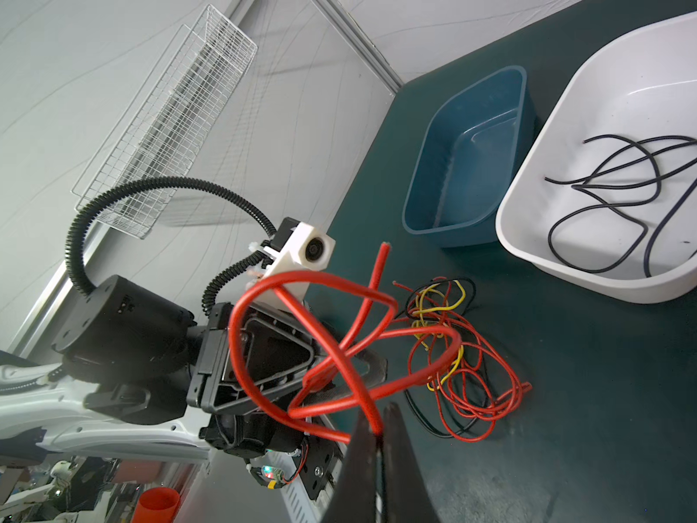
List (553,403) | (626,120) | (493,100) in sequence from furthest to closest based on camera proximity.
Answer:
(493,100) → (626,120) → (553,403)

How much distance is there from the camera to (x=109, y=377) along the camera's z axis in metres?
0.24

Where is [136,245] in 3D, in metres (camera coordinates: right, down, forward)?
(-0.417, -0.032, 0.634)

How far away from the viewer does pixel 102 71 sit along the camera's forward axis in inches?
22.26

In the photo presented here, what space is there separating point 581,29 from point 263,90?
24.15 inches

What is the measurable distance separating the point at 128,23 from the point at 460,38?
0.64m

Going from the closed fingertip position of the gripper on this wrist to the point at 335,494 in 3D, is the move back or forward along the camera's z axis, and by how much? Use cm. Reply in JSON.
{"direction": "back", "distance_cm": 3.2}

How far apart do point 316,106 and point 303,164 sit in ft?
0.46

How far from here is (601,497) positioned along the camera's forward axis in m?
0.20

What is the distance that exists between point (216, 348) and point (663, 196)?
1.272ft

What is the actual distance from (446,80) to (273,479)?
2.590ft

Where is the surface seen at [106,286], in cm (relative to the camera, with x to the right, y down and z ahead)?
(-17.8, 1.7, 24.1)

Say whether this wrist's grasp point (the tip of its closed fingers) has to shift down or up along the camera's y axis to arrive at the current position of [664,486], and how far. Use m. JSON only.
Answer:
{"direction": "down", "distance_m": 0.095}

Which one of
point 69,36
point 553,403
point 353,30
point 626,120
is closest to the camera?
point 553,403

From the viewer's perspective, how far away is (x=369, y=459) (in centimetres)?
7.1

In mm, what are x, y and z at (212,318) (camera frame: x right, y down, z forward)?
(-94, 37, 220)

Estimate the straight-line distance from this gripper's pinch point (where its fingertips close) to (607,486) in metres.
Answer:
0.24

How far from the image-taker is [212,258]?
70.2 cm

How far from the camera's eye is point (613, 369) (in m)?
0.22

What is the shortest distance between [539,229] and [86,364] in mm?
416

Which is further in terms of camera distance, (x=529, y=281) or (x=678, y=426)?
(x=529, y=281)

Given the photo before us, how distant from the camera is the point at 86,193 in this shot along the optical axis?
0.58 meters

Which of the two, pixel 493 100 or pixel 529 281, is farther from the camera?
pixel 493 100

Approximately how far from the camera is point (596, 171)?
0.945 ft

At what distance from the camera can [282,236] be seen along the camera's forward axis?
0.26 meters

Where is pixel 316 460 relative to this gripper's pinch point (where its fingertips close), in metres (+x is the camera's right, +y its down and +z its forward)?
(-0.052, 0.221, 0.346)

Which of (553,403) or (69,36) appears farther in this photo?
(69,36)
